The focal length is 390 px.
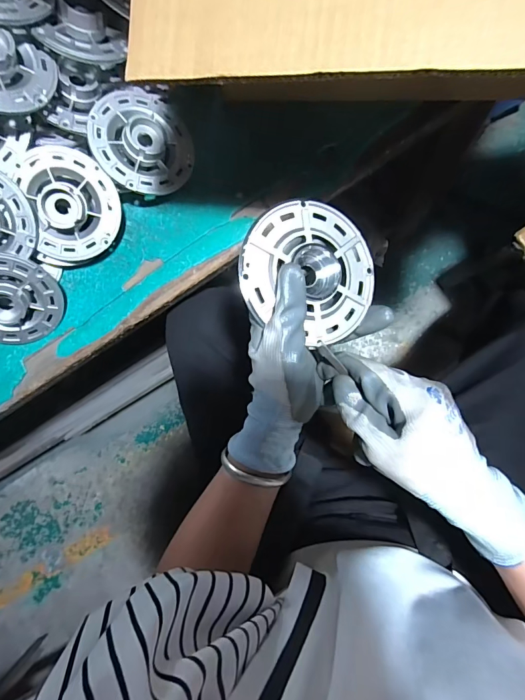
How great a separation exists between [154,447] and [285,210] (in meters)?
1.030

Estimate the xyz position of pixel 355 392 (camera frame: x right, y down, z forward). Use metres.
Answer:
(0.067, 0.030, 0.281)

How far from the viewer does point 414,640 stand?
258 millimetres

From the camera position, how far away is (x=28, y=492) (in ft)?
4.047

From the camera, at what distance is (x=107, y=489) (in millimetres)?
1195

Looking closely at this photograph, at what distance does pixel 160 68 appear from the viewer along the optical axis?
0.781 feet

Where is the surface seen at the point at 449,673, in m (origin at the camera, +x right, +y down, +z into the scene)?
(0.110, 0.190, 0.229)

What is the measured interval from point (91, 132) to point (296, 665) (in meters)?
0.477

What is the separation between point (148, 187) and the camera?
42.2 cm

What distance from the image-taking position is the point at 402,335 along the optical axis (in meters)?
1.089

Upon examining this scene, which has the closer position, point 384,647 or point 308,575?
point 384,647

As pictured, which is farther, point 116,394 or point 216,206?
point 116,394

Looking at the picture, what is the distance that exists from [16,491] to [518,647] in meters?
1.397

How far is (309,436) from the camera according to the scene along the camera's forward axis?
1.630 feet

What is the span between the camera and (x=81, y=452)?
3.962 ft

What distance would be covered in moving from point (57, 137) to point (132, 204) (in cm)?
9.6

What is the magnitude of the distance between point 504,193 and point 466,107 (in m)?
0.510

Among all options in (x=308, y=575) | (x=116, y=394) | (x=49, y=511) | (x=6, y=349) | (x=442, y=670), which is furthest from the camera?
(x=49, y=511)

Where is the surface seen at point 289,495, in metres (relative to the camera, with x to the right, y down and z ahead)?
(0.030, 0.164, 0.438)

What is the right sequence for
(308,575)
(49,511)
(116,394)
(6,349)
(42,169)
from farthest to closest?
(49,511) > (116,394) > (6,349) > (42,169) > (308,575)

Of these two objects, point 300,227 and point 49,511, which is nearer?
point 300,227

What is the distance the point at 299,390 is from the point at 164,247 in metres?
0.271

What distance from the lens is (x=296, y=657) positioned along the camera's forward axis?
22.3cm
